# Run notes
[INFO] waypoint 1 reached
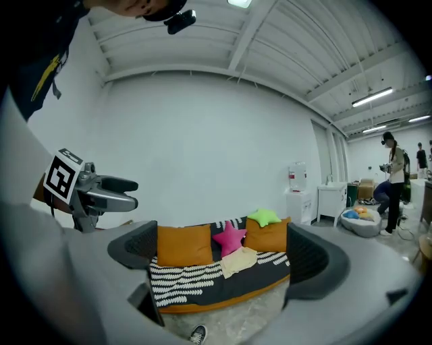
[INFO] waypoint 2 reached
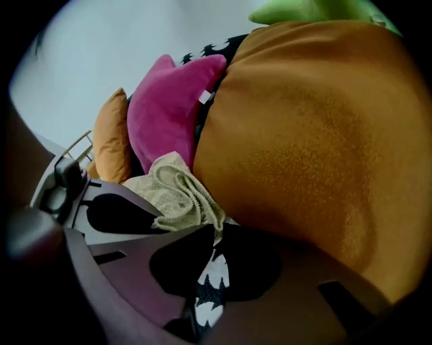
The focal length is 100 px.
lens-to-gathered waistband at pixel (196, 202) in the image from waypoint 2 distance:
12 centimetres
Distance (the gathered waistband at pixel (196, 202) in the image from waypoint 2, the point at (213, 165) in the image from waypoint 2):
5 centimetres
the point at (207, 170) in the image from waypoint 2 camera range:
14 centimetres
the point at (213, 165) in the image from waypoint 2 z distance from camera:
13 centimetres
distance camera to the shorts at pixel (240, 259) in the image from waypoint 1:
82 centimetres
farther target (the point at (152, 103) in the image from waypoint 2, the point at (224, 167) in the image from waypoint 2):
the point at (152, 103) in the image from waypoint 2
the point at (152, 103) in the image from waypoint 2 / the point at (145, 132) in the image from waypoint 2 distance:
6 centimetres
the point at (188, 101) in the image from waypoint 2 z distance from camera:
16 centimetres
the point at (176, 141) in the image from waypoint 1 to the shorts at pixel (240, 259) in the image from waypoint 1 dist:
148 centimetres
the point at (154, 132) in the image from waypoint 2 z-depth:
18 centimetres
